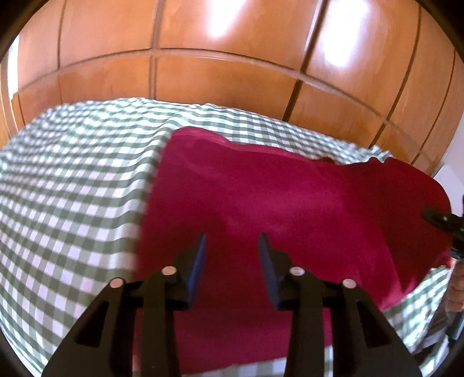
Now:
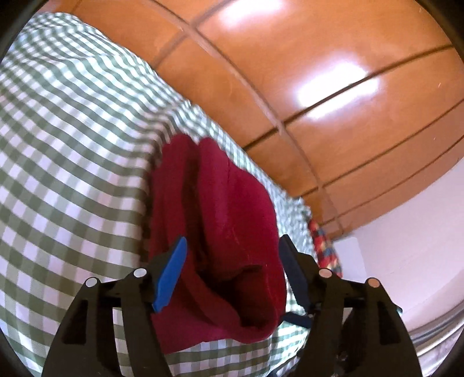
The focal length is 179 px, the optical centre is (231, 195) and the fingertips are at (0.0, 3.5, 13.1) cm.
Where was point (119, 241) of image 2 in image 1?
[118, 255]
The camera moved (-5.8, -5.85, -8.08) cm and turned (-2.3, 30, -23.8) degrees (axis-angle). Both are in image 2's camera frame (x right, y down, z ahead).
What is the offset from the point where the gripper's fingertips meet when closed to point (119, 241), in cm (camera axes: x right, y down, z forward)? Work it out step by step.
In image 1: (118, 255)
Lens distortion: too large to triangulate
Estimated depth ≈ 14.7 cm
Right of the camera ≈ -11.1 cm
Down from the camera ≈ 4.6 cm
From the fingertips = (right, down, depth) − fingertips = (-11.1, 4.6, 14.7) − (0.0, 3.5, 13.1) = (-11.1, 1.1, 1.6) cm
Between the fingers? no
